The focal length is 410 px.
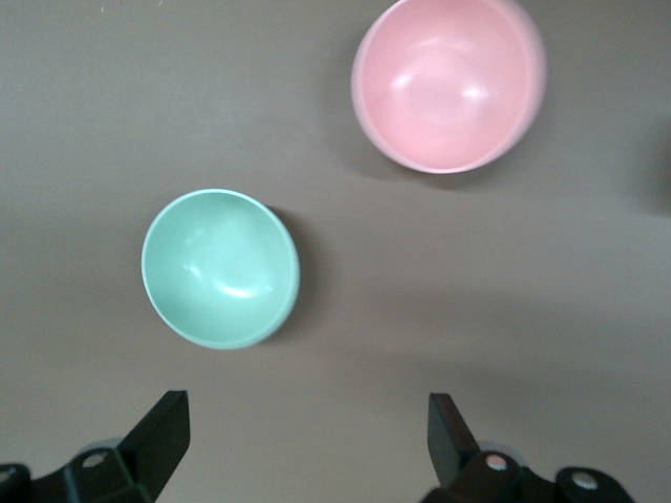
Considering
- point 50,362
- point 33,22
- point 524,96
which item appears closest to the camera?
point 524,96

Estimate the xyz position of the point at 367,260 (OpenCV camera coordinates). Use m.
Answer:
(0.030, 0.009, 0.382)

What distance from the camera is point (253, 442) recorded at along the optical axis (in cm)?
41.8

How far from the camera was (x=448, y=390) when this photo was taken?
15.24 inches

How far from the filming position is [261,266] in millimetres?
389

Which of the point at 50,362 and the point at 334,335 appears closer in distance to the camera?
the point at 334,335

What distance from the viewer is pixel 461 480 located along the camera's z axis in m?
0.097

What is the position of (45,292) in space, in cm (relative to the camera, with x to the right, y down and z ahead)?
(-30.3, 4.3, 42.5)

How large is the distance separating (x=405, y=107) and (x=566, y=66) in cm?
14.0

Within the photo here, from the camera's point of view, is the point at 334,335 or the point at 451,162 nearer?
the point at 451,162

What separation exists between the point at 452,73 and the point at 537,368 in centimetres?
27.6

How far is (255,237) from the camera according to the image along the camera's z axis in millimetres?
384

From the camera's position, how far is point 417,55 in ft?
1.106

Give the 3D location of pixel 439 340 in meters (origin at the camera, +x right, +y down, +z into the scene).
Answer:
(0.098, 0.083, 0.382)

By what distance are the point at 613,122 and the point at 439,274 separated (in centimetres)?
19.5

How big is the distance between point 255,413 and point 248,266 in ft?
0.502

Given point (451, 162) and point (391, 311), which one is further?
point (391, 311)

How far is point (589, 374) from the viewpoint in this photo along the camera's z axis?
0.370 m

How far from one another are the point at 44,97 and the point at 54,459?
38.4 centimetres

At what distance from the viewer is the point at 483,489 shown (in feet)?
0.306

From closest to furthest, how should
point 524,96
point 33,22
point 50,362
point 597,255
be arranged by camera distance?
1. point 524,96
2. point 597,255
3. point 33,22
4. point 50,362

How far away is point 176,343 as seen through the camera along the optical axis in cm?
41.6

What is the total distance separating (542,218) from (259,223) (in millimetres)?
253
